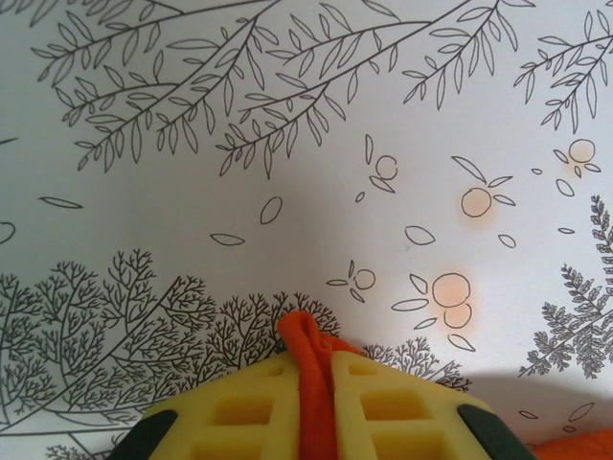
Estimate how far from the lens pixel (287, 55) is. Approximately 8.6cm.
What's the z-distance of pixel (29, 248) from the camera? Approximately 8.2cm.
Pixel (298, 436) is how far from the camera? Approximately 6.7cm.
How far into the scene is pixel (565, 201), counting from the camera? Approximately 10.2cm.
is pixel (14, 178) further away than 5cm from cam Yes.
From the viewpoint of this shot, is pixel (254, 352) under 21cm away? Yes.
